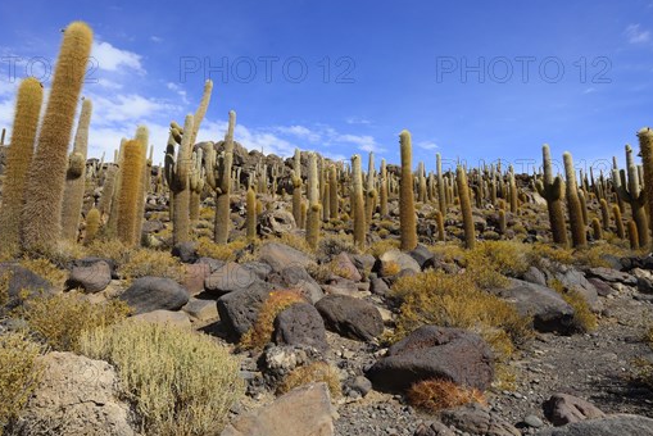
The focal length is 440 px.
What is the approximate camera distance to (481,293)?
9194mm

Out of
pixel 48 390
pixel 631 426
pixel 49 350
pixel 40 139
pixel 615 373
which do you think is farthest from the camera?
pixel 40 139

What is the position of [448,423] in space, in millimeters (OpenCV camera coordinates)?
(1344, 2281, 5028)

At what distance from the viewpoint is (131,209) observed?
1357 centimetres

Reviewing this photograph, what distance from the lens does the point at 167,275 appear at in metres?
10.2

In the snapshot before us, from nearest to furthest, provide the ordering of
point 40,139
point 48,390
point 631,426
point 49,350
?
point 631,426 → point 48,390 → point 49,350 → point 40,139

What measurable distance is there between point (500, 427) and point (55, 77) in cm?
1184

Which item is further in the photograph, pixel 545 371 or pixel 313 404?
pixel 545 371

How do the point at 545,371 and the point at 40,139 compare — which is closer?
the point at 545,371

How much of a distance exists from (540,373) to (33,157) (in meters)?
11.5

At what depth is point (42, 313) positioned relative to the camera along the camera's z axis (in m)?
5.74

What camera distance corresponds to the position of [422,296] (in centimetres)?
831

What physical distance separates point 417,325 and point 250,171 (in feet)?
146

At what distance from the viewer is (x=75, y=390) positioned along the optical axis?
157 inches

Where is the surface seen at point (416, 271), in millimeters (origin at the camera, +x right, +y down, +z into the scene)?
(2577, 1534, 12946)

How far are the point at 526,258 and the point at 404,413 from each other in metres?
11.0

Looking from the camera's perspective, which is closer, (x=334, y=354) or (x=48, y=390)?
(x=48, y=390)

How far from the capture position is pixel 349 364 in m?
6.71

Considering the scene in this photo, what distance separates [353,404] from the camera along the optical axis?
5.62 meters

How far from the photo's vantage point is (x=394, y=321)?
869cm

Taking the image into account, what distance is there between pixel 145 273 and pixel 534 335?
27.3 ft

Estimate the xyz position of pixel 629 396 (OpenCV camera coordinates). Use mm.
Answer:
(3857, 2283, 5898)

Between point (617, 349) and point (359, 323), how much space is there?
4.62 meters
